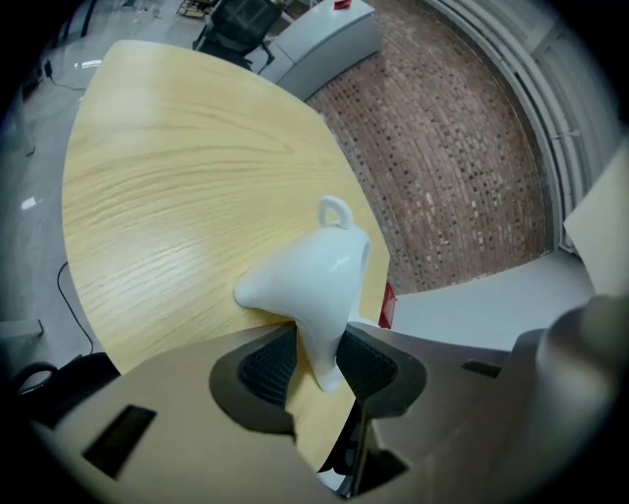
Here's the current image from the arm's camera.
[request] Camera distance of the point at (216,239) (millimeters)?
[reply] It's roughly 102 mm from the lens.
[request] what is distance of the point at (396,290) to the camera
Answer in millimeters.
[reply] The camera is 1638 mm from the point at (396,290).
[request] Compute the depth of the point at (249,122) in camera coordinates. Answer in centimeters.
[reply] It's 15.6 cm away.
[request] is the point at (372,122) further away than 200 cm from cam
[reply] nope
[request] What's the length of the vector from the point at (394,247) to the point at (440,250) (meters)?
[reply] Just about 0.480 m.
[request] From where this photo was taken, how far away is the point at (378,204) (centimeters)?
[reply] 139.7 cm or so.
